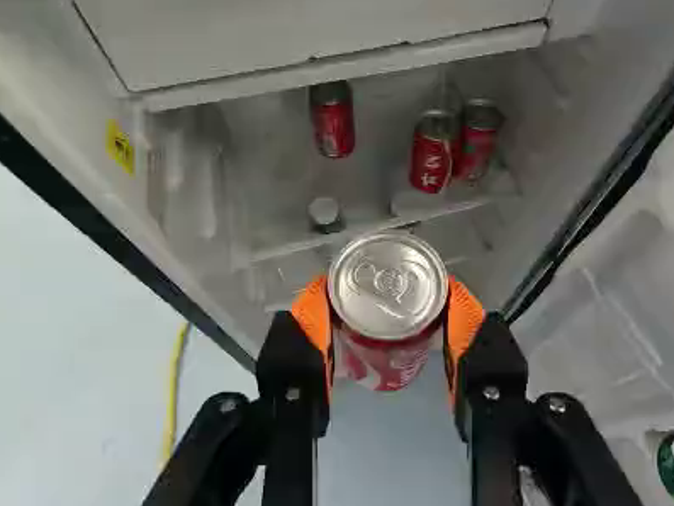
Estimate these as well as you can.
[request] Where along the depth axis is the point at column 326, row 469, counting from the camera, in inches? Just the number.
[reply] 29.7
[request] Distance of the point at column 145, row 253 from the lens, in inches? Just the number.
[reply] 13.1
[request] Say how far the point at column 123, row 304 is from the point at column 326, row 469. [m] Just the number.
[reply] 0.552
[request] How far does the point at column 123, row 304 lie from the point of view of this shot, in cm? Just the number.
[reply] 94.5
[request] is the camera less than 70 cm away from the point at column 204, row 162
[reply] Yes.
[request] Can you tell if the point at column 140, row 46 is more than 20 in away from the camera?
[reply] No.
